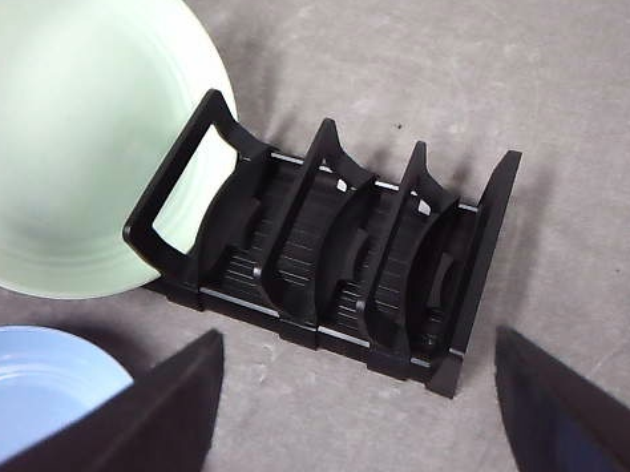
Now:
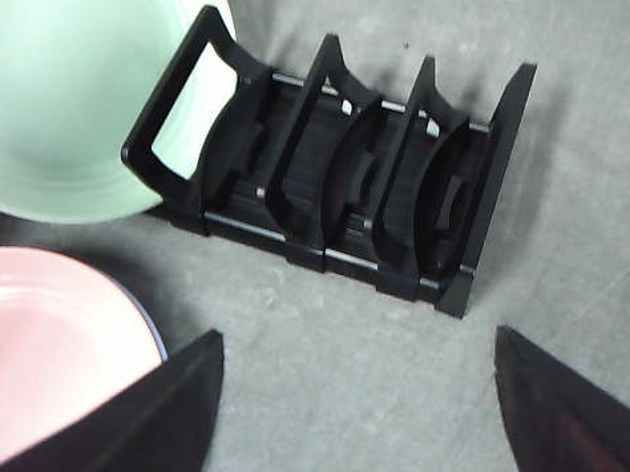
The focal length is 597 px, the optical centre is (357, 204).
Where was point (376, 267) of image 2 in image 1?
[368, 345]
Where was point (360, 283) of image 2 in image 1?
[352, 361]
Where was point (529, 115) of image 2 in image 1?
[516, 196]
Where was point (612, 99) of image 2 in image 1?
[595, 181]
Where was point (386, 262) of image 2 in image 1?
[377, 340]
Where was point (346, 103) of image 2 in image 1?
[341, 182]
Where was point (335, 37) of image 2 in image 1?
[332, 122]
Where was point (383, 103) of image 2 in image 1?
[376, 182]
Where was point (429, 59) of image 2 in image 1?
[421, 143]
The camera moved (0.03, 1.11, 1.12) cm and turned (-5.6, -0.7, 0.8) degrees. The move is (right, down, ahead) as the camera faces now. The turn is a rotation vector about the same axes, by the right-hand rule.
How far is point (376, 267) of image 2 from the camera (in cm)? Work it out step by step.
In image 1: (368, 345)
Lens distortion: small
With the camera's turn undone = (368, 345) rotated by (5.6, 0.7, -0.8) degrees = (377, 284)
Disparity in y = 284 − 267 = 17 px
Pixels from centre = 284 − 204 = 80 px
Depth = (focal length × move down − pixels from centre × move ahead) ÷ disparity = (597 × 1.11 − 80 × 1.12) ÷ 17 = (662.67 − 89.6) ÷ 17 = 573.07 ÷ 17 = 33.7 cm
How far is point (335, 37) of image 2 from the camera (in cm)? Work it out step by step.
In image 1: (332, 122)
Lens distortion: small
With the camera's turn undone = (332, 122) rotated by (5.6, 0.7, -0.8) degrees = (337, 62)
Disparity in y = 62 − 37 = 25 px
Pixels from centre = 62 − 204 = -142 px
Depth = (focal length × move down − pixels from centre × move ahead) ÷ disparity = (597 × 1.11 − (-142) × 1.12) ÷ 25 = (662.67 − (-159.04)) ÷ 25 = 821.71 ÷ 25 = 32.9 cm
